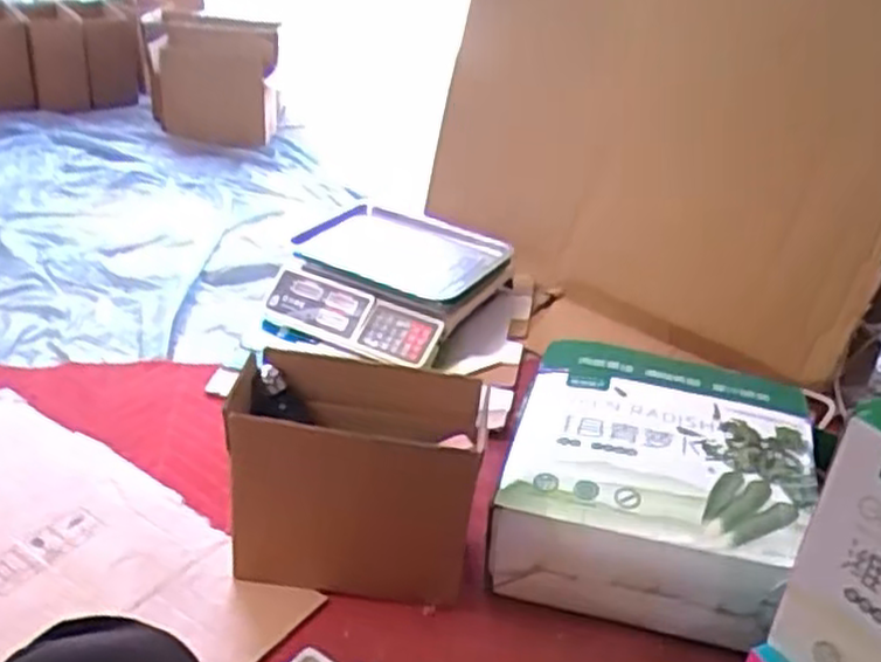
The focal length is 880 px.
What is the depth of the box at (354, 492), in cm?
99.6
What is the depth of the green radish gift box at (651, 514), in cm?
109.9
